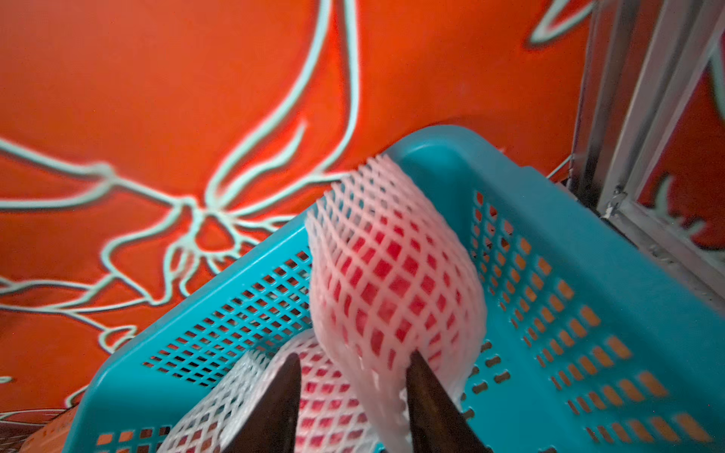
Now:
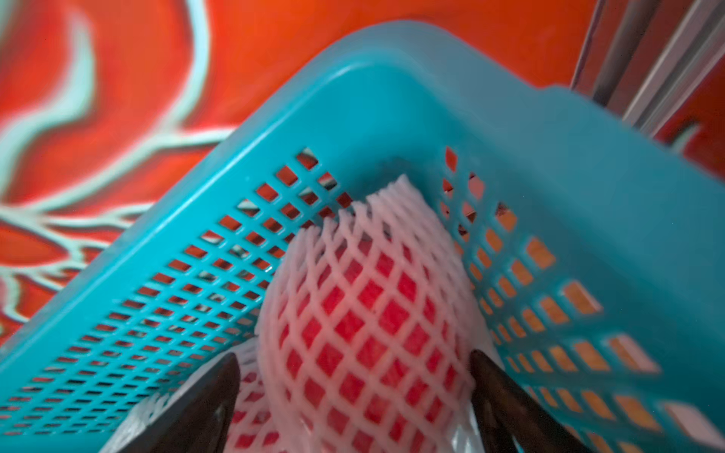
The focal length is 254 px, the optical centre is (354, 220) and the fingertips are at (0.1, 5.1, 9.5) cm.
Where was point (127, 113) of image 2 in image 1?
[302, 164]
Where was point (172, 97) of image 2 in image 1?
[326, 156]
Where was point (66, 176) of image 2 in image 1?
[258, 197]
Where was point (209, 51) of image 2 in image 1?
[351, 135]
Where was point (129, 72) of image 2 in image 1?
[311, 144]
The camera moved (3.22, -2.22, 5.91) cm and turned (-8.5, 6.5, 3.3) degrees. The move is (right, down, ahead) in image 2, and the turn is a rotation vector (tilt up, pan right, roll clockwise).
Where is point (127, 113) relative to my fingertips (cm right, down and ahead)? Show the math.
Match in image 1: (302, 164)
Lens distortion: small
Without the rotation = (302, 164) rotated by (8.5, -6.5, -3.3) degrees = (263, 125)
Disparity in x = 263 - 127 = 136 px
Pixels from centre = 263 - 354 = -91 px
Depth = (focal length * move right - pixels from centre * move ahead) / disparity = (254 * 3.22 - (-91) * 5.91) / 136 = (817.88 - (-537.81)) / 136 = 1355.69 / 136 = 10.0 cm
Right of the camera ≈ -9.0 cm
Down from the camera ≈ -3.9 cm
Offset = (right, down, depth) - fingertips = (-9.0, -3.9, 10.0) - (0.1, 5.1, 9.5) = (-9.1, -9.0, 0.5) cm
Between the fingers? no
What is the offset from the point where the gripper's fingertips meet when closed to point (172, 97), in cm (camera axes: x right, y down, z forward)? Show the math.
Match in image 1: (326, 156)
Lens distortion: small
Without the rotation = (326, 156) rotated by (8.5, -6.5, -3.3) degrees = (289, 115)
Disparity in x = 289 - 172 = 117 px
Pixels from centre = 289 - 354 = -65 px
Depth = (focal length * move right - pixels from centre * move ahead) / disparity = (254 * 3.22 - (-65) * 5.91) / 117 = (817.88 - (-384.15)) / 117 = 1202.03 / 117 = 10.3 cm
Right of the camera ≈ -7.4 cm
Down from the camera ≈ -4.6 cm
Offset = (right, down, depth) - fingertips = (-7.4, -4.6, 10.3) - (0.1, 5.1, 9.5) = (-7.5, -9.7, 0.8) cm
Between the fingers? no
